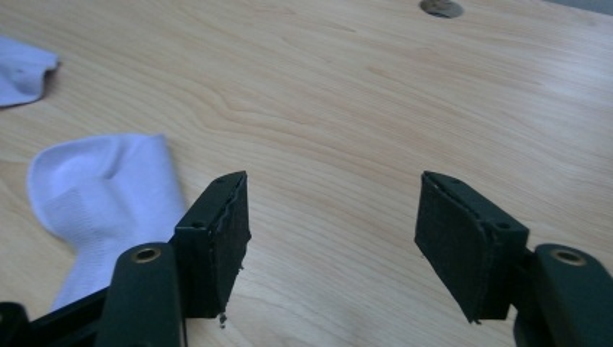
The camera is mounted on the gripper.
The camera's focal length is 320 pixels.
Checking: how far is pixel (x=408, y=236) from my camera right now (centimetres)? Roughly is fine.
About 18 cm.
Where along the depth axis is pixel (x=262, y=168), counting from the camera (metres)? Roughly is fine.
Around 0.21 m.
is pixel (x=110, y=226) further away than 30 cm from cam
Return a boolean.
False
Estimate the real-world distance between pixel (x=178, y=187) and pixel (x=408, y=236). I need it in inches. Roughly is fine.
Best guess: 5 in.
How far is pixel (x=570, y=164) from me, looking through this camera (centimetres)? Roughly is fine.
About 22 cm from the camera.
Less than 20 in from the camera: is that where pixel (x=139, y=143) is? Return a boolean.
True
